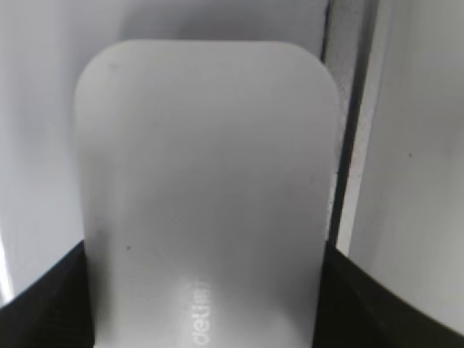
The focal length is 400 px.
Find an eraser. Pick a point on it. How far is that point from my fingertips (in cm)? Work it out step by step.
Where the fingertips would meet: pixel (201, 264), depth ≈ 12.1 cm
Eraser: pixel (203, 212), depth ≈ 9.7 cm
Forward = object depth - fingertip depth = 9.7 - 12.1 = -2.4 cm
Right of the fingertips ≈ 0.1 cm
Down from the fingertips ≈ -1.8 cm
Distance = √(forward² + right² + down²) = √((-2.4)² + 0.1² + (-1.8)²) = 3.0 cm
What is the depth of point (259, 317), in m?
0.10
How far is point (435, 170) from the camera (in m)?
0.15
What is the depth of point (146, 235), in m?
0.10
